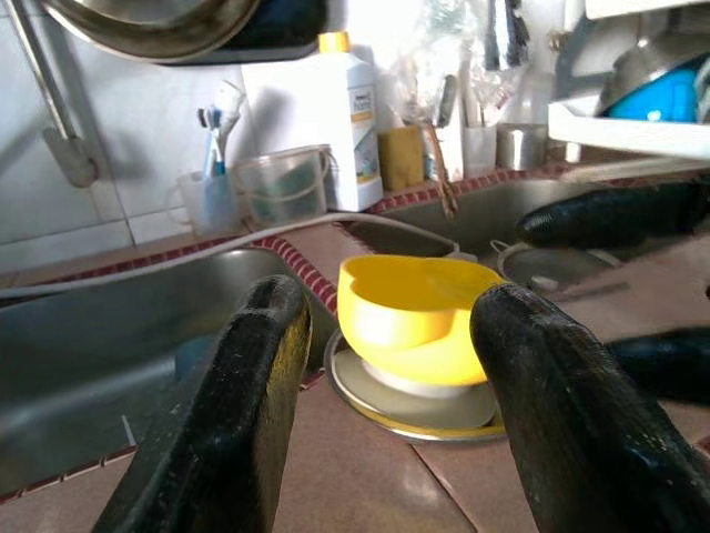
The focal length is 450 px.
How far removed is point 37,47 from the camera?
0.465 metres

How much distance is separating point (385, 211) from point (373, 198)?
0.029 meters

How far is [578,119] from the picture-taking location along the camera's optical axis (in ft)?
2.213

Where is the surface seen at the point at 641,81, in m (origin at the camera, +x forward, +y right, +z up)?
(0.655, 0.421, 0.270)

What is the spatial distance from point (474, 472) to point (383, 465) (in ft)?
0.147

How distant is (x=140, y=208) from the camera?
0.581m

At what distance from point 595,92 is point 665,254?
18.94 inches

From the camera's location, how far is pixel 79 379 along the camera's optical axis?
525 millimetres

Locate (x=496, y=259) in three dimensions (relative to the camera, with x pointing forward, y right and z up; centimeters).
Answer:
(68.3, 21.2, 0.8)

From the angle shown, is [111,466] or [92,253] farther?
[92,253]

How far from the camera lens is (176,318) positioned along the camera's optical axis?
0.555 m

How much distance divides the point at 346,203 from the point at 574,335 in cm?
54.1

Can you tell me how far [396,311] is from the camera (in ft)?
0.613

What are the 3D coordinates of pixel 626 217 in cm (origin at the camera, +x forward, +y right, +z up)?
(19.3, 11.7, 2.0)

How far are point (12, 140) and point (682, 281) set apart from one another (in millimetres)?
685

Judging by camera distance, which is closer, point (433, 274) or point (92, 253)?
point (433, 274)

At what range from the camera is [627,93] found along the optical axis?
26.16 inches

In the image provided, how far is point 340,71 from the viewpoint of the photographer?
541 mm

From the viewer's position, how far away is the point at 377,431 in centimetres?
24.6

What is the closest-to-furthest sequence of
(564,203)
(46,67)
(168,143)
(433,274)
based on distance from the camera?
(564,203)
(433,274)
(46,67)
(168,143)

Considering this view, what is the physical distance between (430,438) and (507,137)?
0.631 meters

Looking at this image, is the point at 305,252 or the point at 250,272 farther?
the point at 250,272

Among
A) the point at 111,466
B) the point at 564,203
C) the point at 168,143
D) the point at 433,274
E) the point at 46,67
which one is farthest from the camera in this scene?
the point at 168,143
